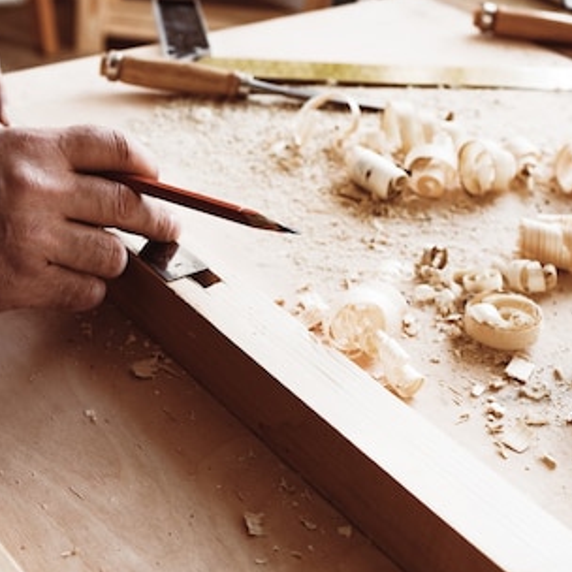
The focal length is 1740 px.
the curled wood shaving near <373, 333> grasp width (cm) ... 2.8
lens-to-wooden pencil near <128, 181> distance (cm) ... 68.3
